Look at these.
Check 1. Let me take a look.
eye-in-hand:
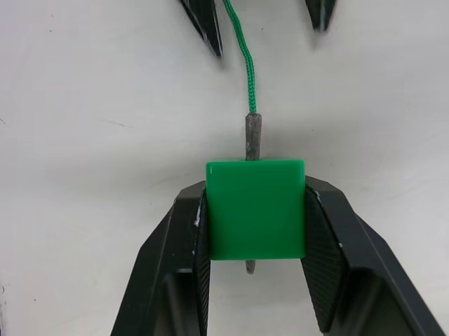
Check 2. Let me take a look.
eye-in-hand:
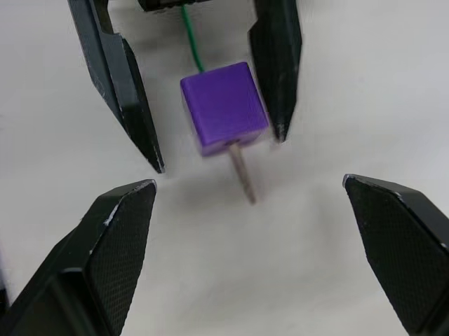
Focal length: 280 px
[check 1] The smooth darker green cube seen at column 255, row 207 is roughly 1.1in across.
